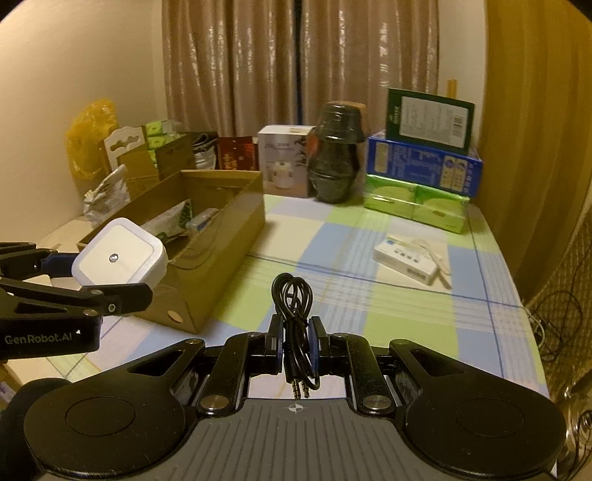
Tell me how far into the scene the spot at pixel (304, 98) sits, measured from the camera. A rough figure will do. about 145 centimeters
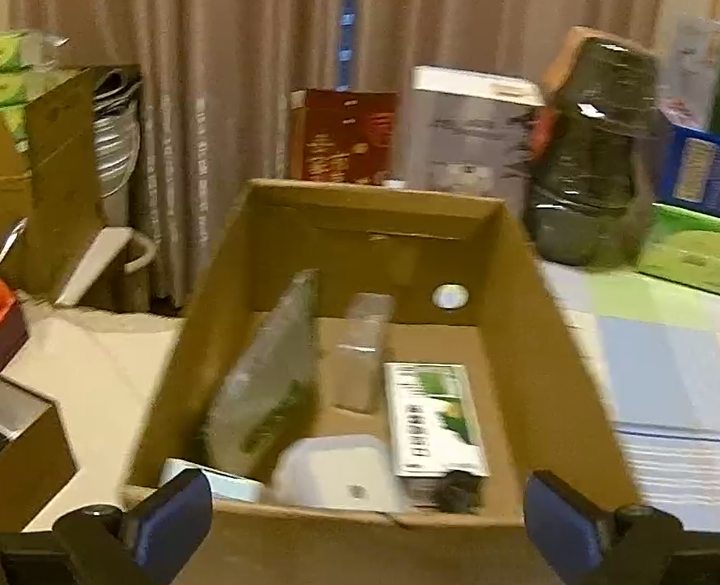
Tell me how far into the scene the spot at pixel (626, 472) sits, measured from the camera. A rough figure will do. about 24 centimeters
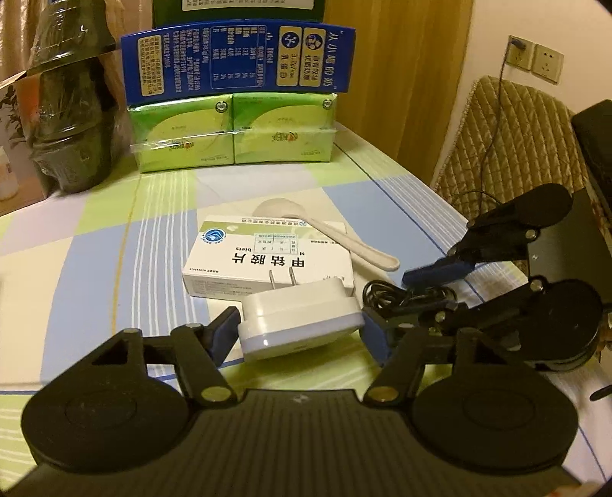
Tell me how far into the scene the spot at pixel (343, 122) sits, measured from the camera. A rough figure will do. about 60 centimeters
